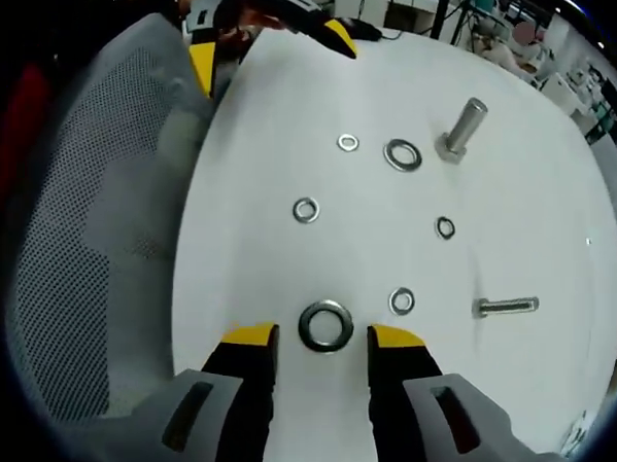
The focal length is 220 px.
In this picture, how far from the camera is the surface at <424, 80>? 21.3 centimeters.
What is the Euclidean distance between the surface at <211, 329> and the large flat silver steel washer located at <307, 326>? 6.9 centimeters.
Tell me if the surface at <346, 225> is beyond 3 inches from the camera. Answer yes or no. Yes.
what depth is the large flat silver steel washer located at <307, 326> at 13.2 centimeters.
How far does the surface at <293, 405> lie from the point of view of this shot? 11.4 centimeters.
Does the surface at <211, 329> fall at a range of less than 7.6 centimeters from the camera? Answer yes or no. No.
